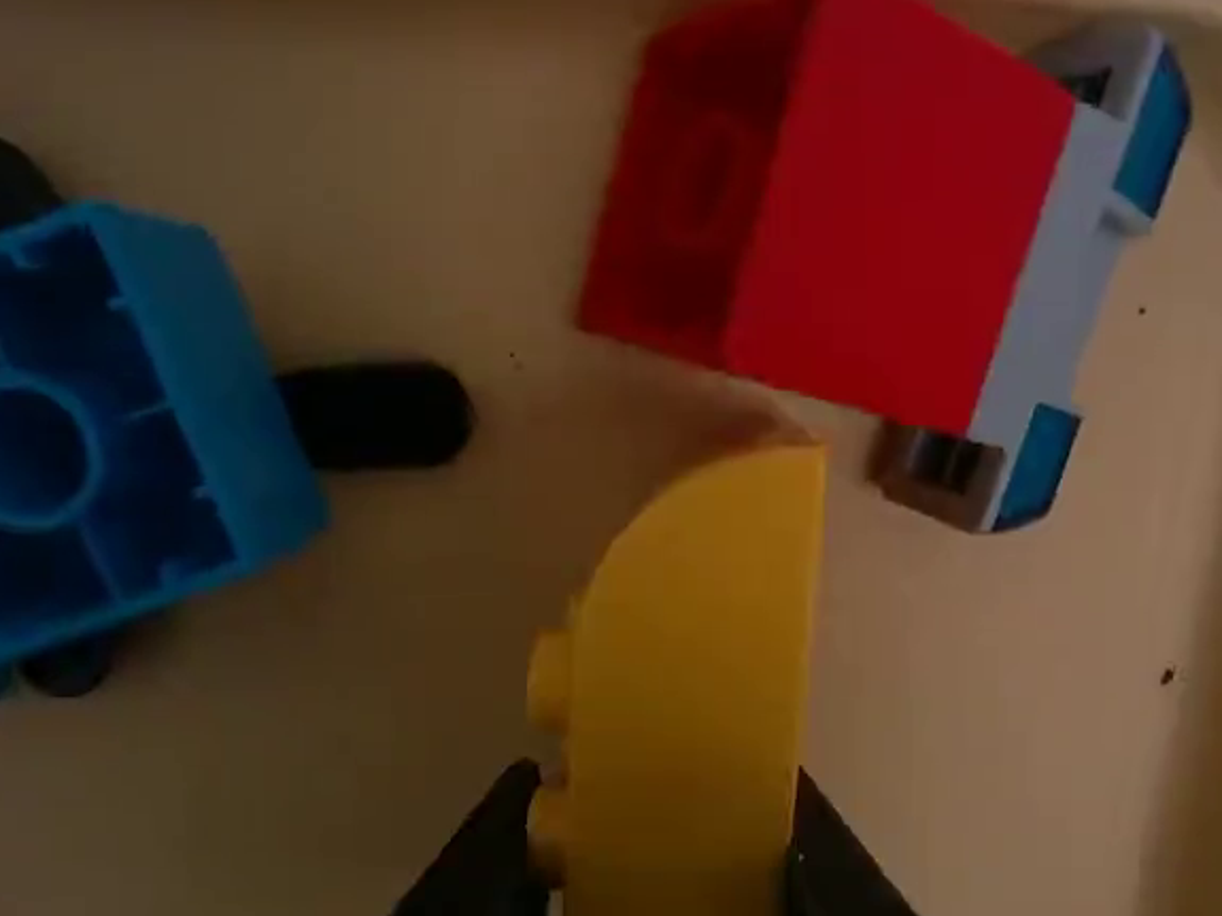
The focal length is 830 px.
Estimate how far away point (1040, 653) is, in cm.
10.5
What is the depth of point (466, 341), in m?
0.095
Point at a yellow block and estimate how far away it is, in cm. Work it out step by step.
Location: (693, 708)
Opposite edges: (528, 707), (801, 735)
Apparent span = √((801 - 528)² + (735 - 707)²) = 274 px
Real span ≈ 2.4 cm
Depth = focal length × real span / apparent span = 830 × 2.4 / 274 = 7.3 cm
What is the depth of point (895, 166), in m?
0.068
